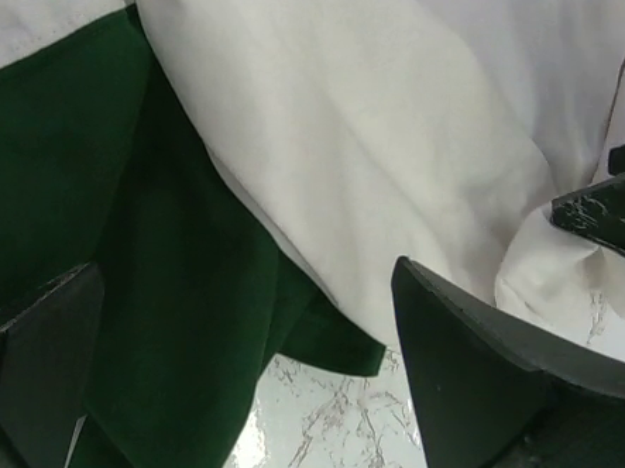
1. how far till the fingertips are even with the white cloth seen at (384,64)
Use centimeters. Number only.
11.0
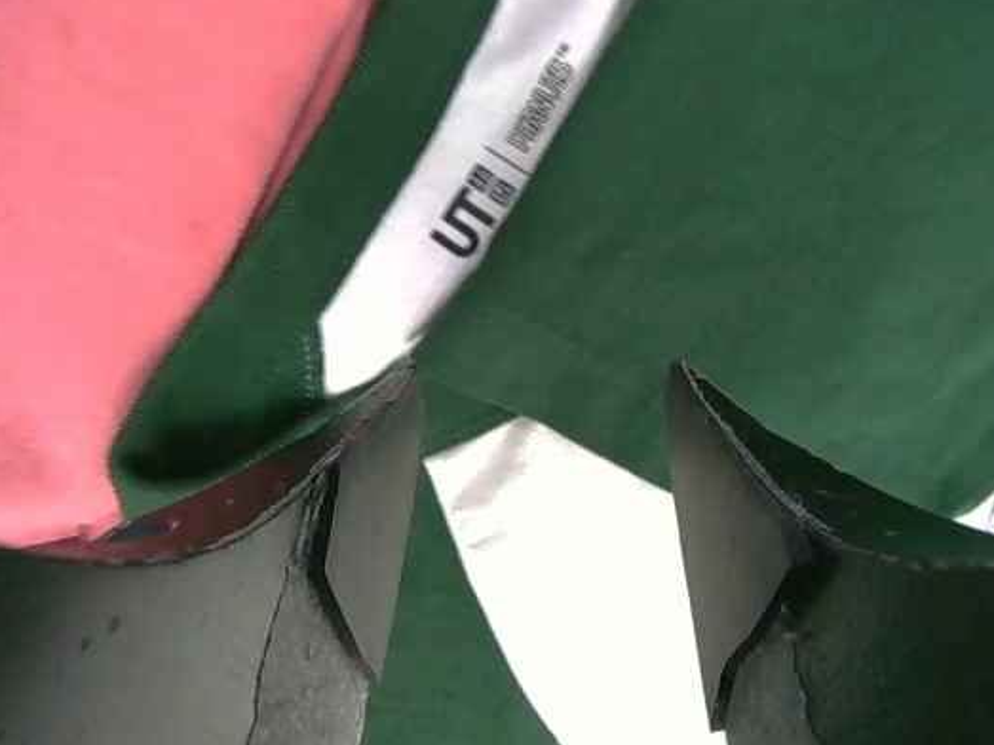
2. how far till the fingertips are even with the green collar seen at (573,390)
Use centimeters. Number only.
2.0
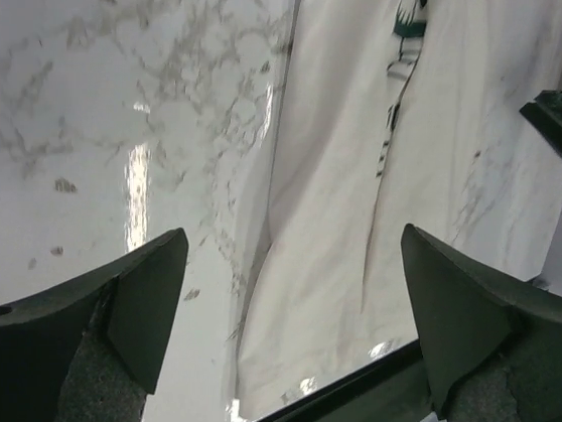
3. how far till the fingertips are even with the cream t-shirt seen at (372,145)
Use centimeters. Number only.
14.9
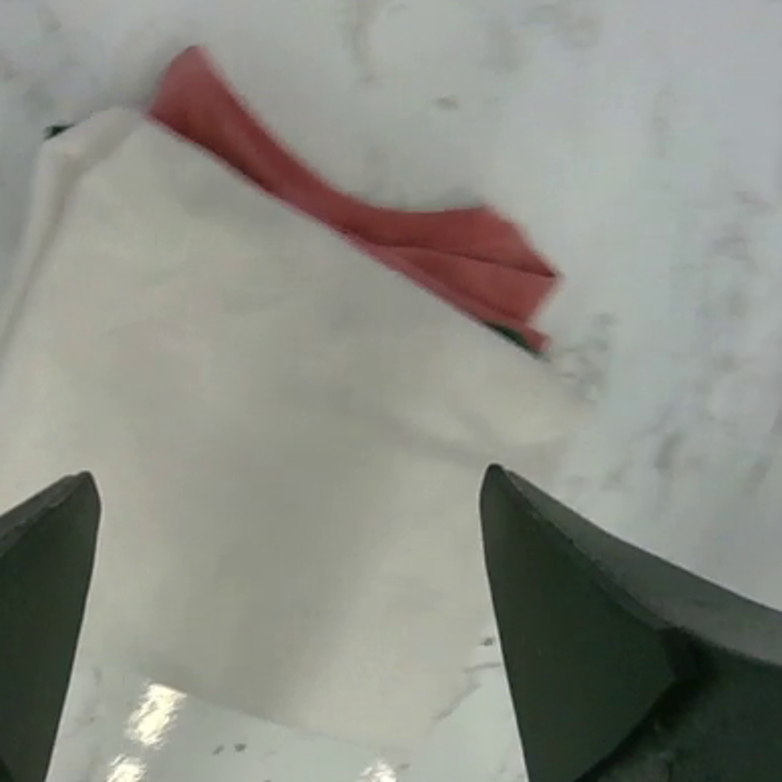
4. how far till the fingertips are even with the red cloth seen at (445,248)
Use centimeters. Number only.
22.4
